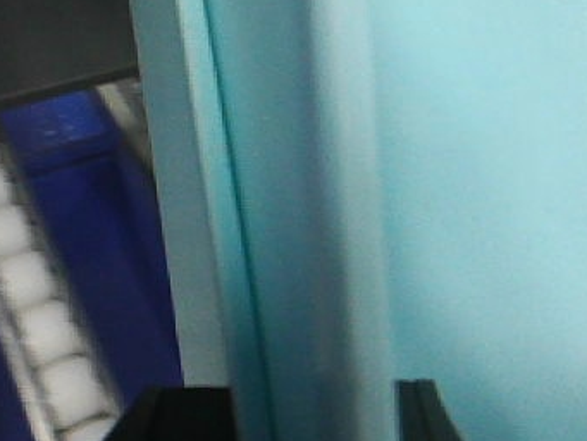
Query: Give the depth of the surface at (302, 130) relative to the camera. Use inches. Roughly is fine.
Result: 3in.
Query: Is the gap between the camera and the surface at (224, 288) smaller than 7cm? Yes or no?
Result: No.
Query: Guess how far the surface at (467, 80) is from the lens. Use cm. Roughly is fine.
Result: 16cm.
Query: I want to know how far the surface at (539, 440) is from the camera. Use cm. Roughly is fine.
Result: 18cm.
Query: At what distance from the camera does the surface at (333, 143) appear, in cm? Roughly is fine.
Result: 9cm.
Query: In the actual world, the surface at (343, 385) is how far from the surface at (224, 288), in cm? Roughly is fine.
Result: 2cm.
